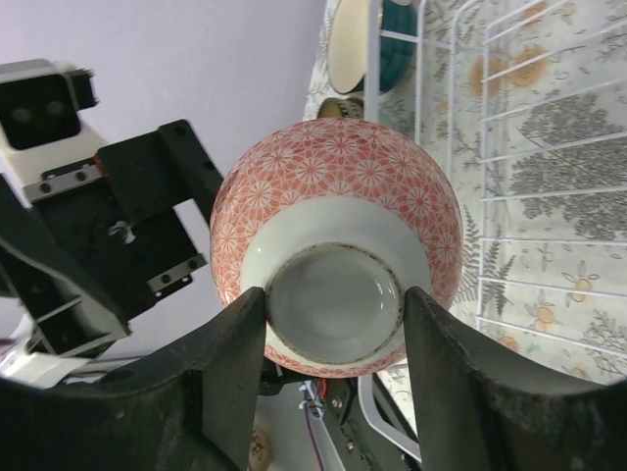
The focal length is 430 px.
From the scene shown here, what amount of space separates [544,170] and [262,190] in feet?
0.762

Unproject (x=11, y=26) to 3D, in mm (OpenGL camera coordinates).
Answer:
(-386, 266, -563)

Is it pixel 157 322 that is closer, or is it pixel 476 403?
pixel 476 403

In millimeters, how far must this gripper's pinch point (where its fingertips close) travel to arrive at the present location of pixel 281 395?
686

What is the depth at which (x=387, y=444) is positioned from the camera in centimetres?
46.4

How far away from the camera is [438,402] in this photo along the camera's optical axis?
8.6 cm

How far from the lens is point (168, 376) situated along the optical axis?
0.072 m

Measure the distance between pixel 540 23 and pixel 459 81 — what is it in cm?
8.5

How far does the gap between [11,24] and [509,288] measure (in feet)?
2.186

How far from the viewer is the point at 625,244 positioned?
0.238m

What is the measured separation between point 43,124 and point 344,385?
43.0 centimetres

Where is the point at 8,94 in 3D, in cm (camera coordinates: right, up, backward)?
(-16.4, 7.6, -23.7)

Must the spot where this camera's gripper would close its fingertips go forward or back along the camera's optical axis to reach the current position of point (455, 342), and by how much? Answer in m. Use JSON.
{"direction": "back", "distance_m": 0.061}

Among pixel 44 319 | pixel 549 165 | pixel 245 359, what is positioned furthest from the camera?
pixel 549 165

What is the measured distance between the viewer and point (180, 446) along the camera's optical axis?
6.5cm

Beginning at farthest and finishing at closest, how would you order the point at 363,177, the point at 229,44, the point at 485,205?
the point at 229,44
the point at 485,205
the point at 363,177

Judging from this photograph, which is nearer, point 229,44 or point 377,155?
point 377,155

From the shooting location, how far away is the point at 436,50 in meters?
0.402

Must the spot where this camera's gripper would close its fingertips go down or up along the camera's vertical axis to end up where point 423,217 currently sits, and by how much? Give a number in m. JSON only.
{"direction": "up", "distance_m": 0.026}

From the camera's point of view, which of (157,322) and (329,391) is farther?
(157,322)

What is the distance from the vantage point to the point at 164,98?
26.20 inches

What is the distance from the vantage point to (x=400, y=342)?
0.160 m

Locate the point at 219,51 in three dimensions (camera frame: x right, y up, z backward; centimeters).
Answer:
(-14.3, 28.2, -66.0)

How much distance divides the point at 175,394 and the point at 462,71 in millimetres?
382

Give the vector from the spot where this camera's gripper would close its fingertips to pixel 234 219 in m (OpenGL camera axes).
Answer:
(-0.036, 0.026, -0.007)

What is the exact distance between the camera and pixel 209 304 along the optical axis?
0.884m

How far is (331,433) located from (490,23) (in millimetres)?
525
